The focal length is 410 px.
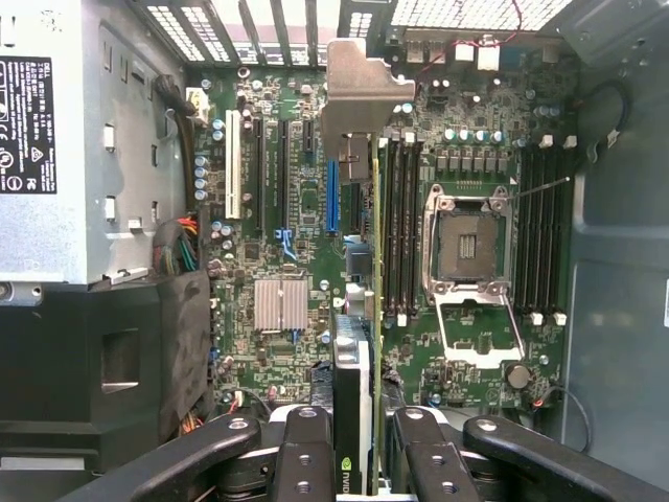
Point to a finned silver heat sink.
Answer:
(280, 303)

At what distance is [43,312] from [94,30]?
0.471ft

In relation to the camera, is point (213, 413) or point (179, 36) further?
point (213, 413)

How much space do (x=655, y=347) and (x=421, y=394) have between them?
0.175 metres

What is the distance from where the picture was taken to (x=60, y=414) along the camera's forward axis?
0.205 metres

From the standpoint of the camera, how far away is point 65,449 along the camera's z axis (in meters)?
0.215

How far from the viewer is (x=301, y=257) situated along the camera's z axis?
34.9 centimetres

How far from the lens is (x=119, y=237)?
0.774ft

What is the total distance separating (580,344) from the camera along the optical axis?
0.342m

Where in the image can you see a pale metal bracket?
(361, 84)

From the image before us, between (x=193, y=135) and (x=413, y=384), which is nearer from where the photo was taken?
(x=193, y=135)

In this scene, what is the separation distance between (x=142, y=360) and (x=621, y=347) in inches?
12.75

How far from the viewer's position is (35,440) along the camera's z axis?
0.213m

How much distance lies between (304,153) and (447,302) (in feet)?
0.567

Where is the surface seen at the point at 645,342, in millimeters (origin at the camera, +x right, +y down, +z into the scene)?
(210, 58, 274)

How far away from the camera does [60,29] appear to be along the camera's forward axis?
0.636 ft

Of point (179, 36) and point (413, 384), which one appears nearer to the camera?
point (179, 36)

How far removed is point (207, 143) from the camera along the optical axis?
34.0 centimetres

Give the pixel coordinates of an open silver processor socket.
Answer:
(465,246)

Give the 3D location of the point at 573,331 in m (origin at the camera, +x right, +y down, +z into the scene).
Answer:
(0.207, 0.065, 0.352)
